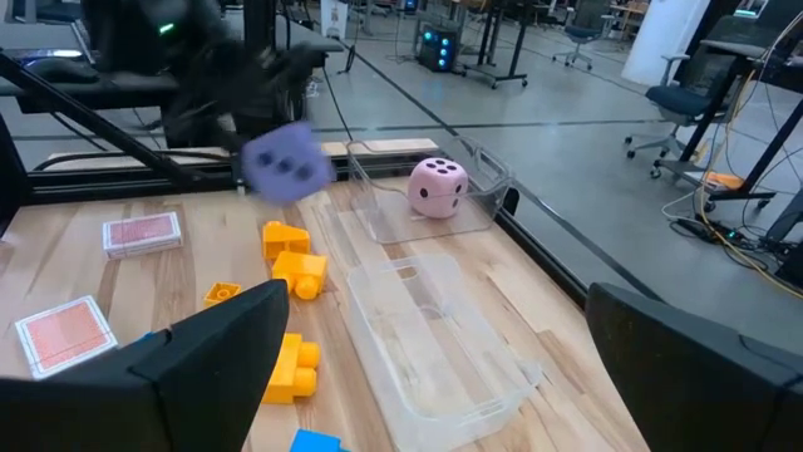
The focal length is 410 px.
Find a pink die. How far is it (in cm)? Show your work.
Location: (439, 177)
Endpoints: (422, 214), (449, 161)
Apparent size = √((449 - 422)² + (214 - 161)²) = 59 px
True size ≈ 10.4 cm
Distance = focal length × true size / apparent size = 410 × 10.4 / 59 = 72.3 cm
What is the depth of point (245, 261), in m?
0.569
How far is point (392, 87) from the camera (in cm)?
457.4
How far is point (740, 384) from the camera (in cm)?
6.4
